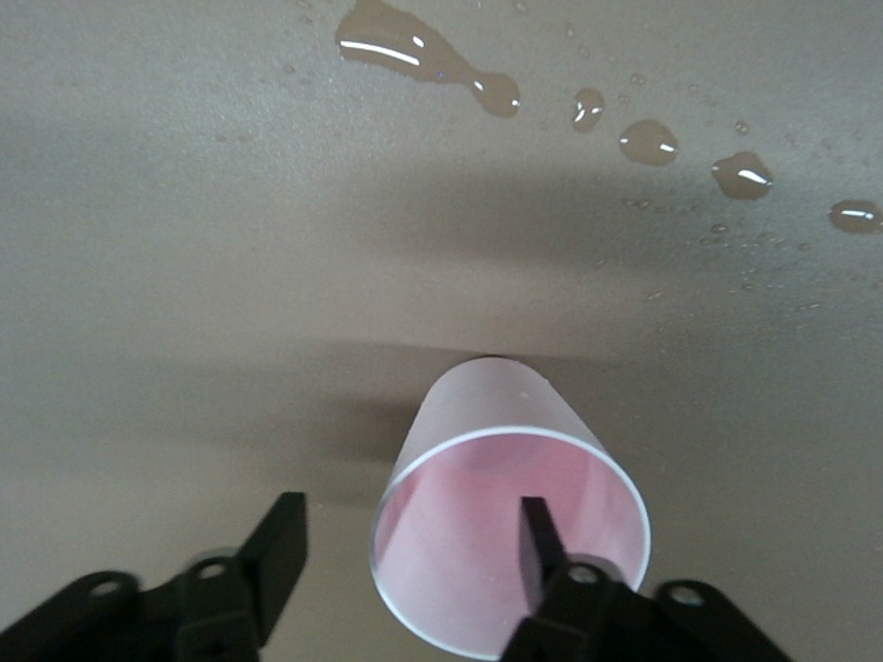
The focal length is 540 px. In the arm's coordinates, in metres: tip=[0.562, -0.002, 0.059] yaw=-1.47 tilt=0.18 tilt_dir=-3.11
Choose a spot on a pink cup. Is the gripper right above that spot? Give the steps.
Pink cup: at (439, 566)
Where the gripper would land: (417, 490)
Error right in the picture ~ 0.008 m
Error up in the picture ~ -0.018 m
Picture right, in the arm's axes = (cos(yaw), sin(yaw)) = (cos(-1.47), sin(-1.47)) = (0.101, -0.995)
Picture up, in the arm's axes = (-sin(yaw), cos(yaw)) = (0.995, 0.101)
Move = error right * picture right + error up * picture up = 0.008 * (0.101, -0.995) + (-0.018) * (0.995, 0.101) = (-0.017, -0.010) m
Target = tip + move = (0.562, -0.002) + (-0.017, -0.010) = (0.545, -0.012) m
Distance to move = sqrt((-0.017)**2 + (-0.010)**2) = 0.01972 m
Lined up (within 0.02 m)? 0.01972 < 0.02, so yes
